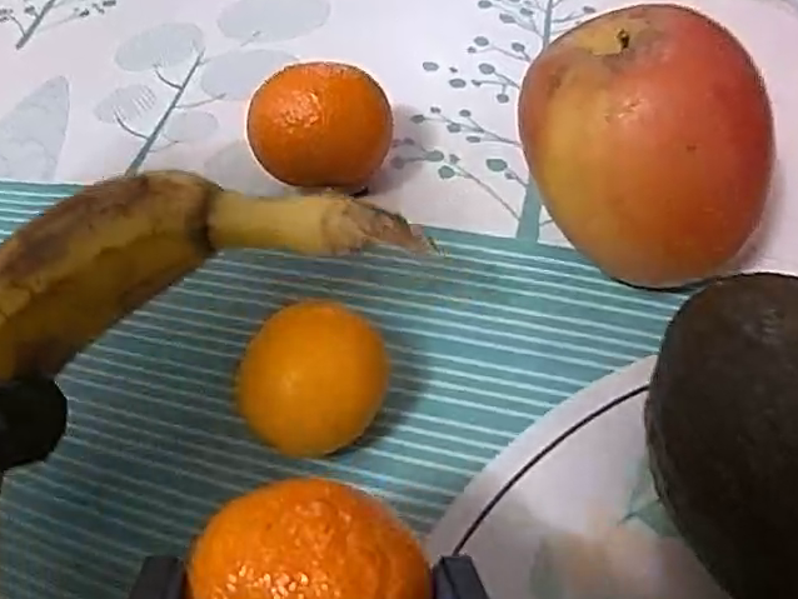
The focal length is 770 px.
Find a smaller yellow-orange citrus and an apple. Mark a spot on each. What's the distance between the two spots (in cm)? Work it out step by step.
Smaller yellow-orange citrus: at (314, 365), depth ~ 16.0 cm
Apple: at (648, 134), depth ~ 14.5 cm
Gap across the image ~ 8.6 cm
Depth gap = 16.0 - 14.5 = 1.5 cm
Total distance = sqrt(gap across the image**2 + depth gap**2) = sqrt(8.6**2 + 1.5**2) = 8.7 cm
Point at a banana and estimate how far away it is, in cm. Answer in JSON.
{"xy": [113, 246], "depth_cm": 15.5}
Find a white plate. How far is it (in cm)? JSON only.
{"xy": [564, 529], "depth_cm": 16.0}
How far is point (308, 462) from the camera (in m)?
0.181
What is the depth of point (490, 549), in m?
0.162
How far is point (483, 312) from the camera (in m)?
0.190
